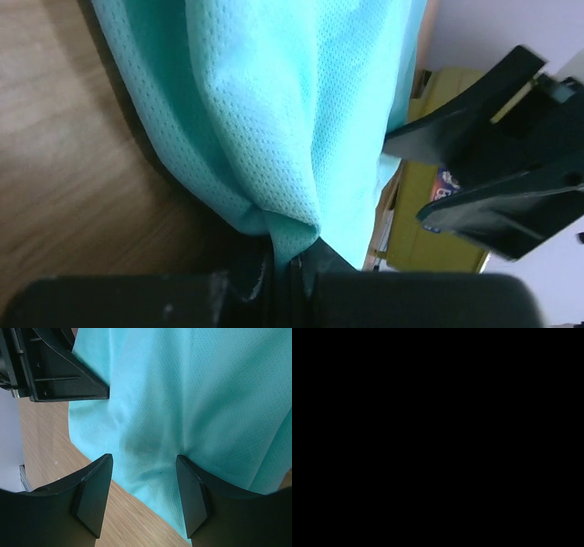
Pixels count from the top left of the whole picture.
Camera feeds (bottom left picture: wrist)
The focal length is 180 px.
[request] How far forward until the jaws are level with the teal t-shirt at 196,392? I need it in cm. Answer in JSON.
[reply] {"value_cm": 2.4}
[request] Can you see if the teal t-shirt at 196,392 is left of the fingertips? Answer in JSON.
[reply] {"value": false}
